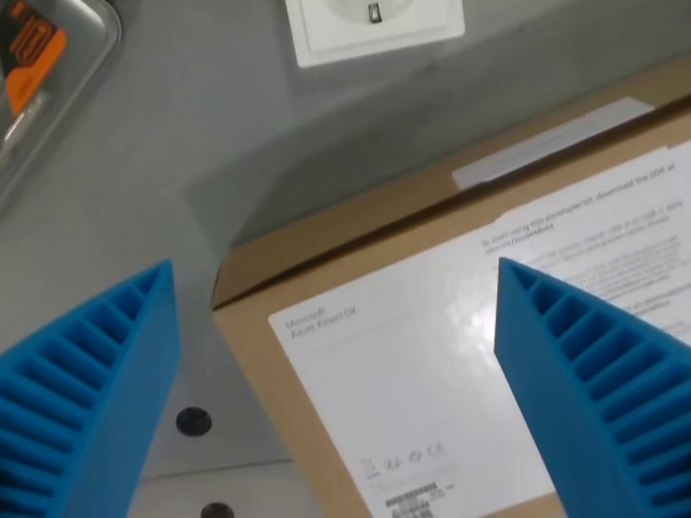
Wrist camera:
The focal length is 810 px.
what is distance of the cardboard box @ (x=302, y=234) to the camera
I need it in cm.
34.5 centimeters
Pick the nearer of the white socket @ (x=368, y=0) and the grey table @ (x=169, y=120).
The white socket
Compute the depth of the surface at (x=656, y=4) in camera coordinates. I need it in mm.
337 millimeters
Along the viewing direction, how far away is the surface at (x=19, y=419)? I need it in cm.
10.1 centimeters
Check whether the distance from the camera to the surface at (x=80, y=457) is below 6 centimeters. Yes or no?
No
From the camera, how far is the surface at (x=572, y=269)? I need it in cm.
31.4 centimeters
